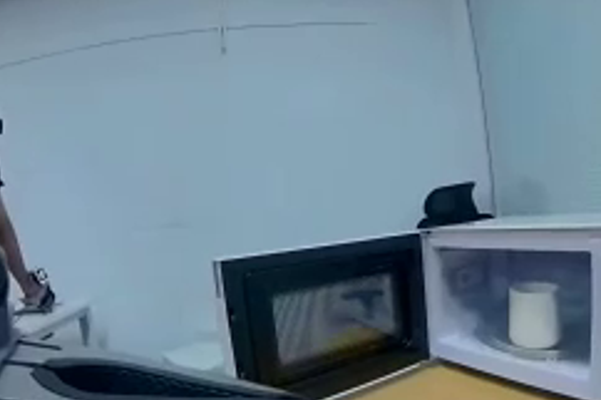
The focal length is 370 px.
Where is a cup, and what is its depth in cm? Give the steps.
Position in the image: (532, 304)
Endpoints: (535, 281), (535, 349)
Span in the image = 349 - 281 = 68 px
Actual span ≈ 10.9 cm
Distance from the camera = focal length * actual span / span in the image = 370 * 10.9 / 68 = 59.3 cm
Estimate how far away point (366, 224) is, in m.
2.13
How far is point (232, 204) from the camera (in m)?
2.00
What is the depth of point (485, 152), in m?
1.98
